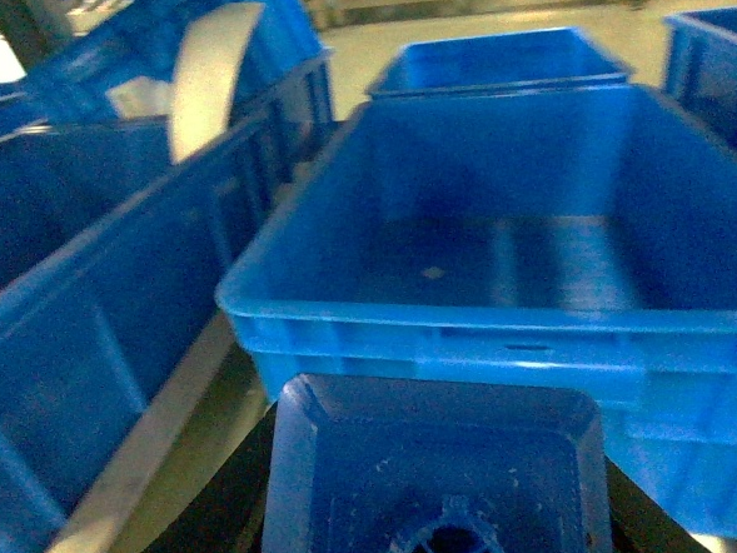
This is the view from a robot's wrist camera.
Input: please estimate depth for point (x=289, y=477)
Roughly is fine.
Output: I'd say 6 centimetres.
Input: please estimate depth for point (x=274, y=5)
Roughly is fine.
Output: I'd say 83 centimetres.
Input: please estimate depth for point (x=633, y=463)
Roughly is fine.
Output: I'd say 27 centimetres.
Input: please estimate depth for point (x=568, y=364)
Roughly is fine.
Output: I'd say 22 centimetres.
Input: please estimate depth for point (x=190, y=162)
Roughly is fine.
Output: I'd say 49 centimetres.
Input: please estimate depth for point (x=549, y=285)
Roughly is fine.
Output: I'd say 52 centimetres.
